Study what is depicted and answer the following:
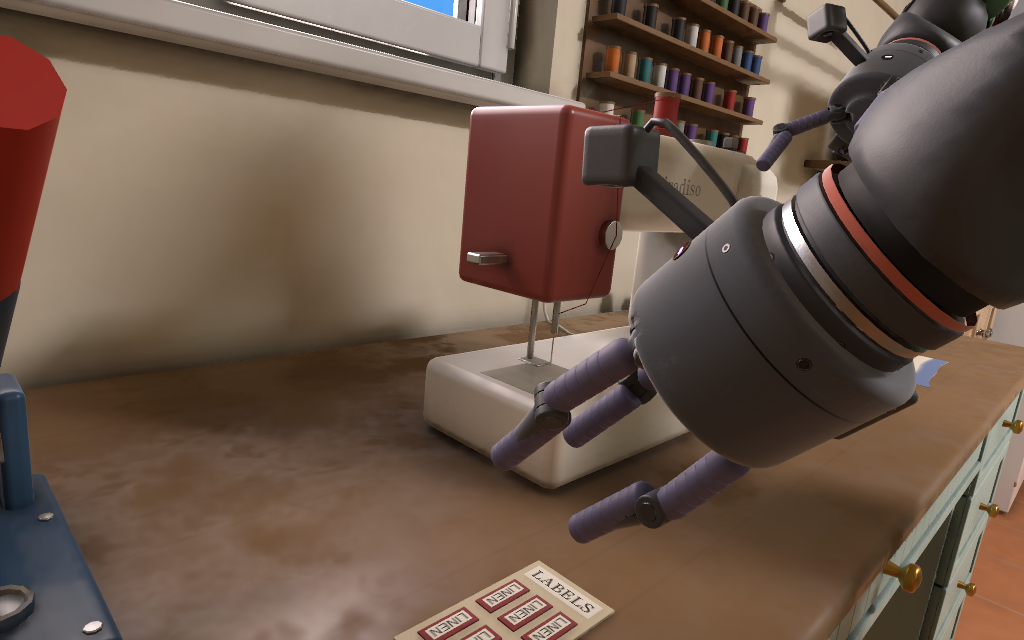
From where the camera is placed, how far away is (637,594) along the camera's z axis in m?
0.371

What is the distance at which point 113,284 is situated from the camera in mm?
640

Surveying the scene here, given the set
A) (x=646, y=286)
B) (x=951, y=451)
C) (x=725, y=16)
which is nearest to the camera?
(x=646, y=286)

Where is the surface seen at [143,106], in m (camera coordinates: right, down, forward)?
(-0.373, -0.216, 0.624)

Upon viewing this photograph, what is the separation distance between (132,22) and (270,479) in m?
0.429

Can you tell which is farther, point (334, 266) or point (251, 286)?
point (334, 266)

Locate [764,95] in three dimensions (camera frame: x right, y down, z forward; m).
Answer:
(0.633, -0.563, 1.546)

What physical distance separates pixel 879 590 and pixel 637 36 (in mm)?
933

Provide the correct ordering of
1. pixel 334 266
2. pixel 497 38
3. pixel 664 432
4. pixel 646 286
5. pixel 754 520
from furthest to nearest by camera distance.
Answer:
pixel 497 38, pixel 334 266, pixel 664 432, pixel 754 520, pixel 646 286

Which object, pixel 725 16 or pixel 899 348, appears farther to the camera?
pixel 725 16

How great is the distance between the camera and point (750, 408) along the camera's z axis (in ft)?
0.623

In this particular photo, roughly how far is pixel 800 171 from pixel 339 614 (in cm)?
184.2

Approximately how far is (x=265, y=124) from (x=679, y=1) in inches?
33.58

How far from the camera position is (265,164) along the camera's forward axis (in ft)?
2.368

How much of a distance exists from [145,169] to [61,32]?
0.134 meters

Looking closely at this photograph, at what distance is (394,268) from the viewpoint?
2.888ft

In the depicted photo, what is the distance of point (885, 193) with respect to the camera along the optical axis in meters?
0.160

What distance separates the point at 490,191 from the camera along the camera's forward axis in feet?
1.649

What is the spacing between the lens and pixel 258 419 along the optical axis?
0.569m

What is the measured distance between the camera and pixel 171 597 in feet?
1.089

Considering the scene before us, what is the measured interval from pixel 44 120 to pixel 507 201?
373 mm

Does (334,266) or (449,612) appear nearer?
(449,612)

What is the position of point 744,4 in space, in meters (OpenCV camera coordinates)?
(0.495, -0.671, 1.313)
